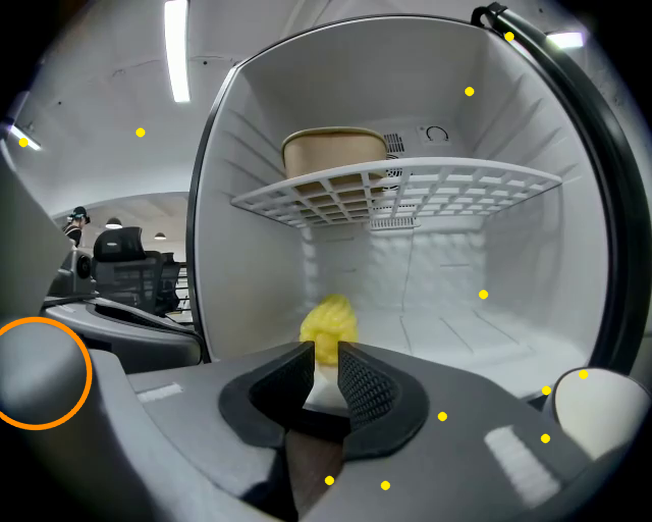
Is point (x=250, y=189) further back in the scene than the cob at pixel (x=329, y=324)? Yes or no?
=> yes
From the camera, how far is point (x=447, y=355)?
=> 0.112 meters
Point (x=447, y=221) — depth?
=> 0.235 meters
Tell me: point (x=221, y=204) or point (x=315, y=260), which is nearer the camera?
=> point (x=221, y=204)
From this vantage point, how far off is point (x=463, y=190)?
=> 0.120 meters
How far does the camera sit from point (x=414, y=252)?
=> 0.258 meters
